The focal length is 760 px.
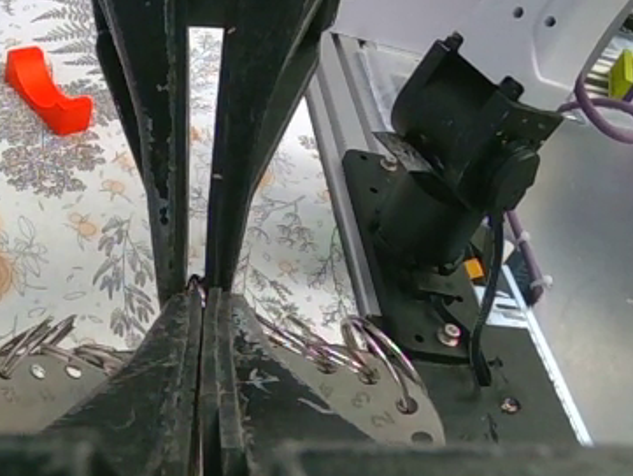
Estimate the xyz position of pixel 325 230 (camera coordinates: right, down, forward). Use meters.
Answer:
(0.004, -0.005, 0.537)

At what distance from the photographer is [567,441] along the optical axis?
465 mm

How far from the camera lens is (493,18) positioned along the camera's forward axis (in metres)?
0.434

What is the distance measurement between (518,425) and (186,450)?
16.41 inches

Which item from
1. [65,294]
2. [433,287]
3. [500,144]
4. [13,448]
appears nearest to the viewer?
[13,448]

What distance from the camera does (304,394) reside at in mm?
93

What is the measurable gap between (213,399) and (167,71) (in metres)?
0.069

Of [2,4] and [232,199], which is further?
[2,4]

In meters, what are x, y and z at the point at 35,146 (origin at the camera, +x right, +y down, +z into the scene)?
(-0.190, -0.062, 0.491)

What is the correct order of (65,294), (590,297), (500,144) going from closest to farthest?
1. (65,294)
2. (500,144)
3. (590,297)

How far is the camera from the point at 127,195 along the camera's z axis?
0.489 m

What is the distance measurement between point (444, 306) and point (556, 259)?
5.93 inches

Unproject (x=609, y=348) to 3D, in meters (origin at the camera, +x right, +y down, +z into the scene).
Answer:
(0.200, 0.076, 0.550)

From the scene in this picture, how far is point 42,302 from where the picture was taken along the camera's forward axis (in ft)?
1.316

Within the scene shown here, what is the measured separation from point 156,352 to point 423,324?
394mm

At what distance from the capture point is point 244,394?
91 millimetres

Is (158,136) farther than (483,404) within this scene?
No

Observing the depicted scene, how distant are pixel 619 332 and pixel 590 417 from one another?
0.101 m

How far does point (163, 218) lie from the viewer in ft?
0.484

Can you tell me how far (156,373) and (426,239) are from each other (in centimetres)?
42.2

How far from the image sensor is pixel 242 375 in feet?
0.318

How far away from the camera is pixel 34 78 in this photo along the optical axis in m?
0.521

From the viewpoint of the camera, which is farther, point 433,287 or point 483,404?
point 433,287
